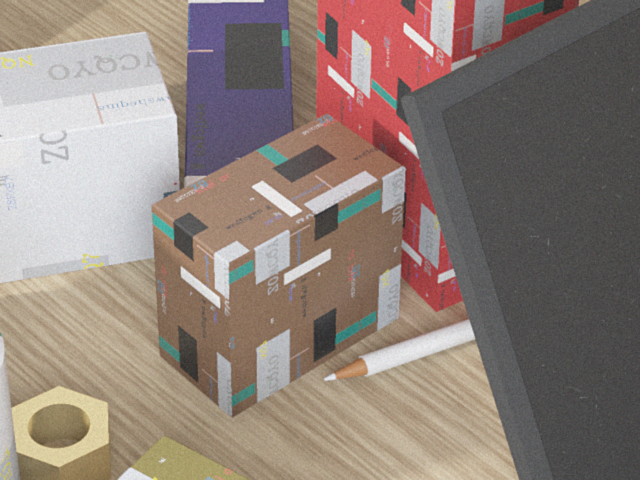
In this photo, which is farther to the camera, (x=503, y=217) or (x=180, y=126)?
(x=180, y=126)

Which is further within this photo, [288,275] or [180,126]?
[180,126]

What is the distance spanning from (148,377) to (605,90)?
0.781ft

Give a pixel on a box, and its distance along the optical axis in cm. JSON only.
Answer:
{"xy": [278, 262], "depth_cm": 82.5}

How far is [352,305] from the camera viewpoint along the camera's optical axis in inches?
34.49

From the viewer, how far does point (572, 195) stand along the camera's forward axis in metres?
0.76

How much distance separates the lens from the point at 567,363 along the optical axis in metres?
0.76

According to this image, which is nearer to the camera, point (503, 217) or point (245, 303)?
point (503, 217)

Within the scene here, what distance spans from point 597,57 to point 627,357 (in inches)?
4.40

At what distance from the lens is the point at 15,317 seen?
0.90 m

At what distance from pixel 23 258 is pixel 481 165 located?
0.26 metres

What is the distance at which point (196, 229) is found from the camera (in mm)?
819

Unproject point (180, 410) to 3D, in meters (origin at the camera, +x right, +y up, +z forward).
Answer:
(-0.057, -0.070, 0.863)

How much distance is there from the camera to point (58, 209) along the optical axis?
90.2 cm

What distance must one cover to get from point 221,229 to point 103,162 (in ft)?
0.31

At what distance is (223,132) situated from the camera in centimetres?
94.0

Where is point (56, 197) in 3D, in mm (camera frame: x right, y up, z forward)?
(-113, 18, 897)

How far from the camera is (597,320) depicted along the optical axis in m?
0.77
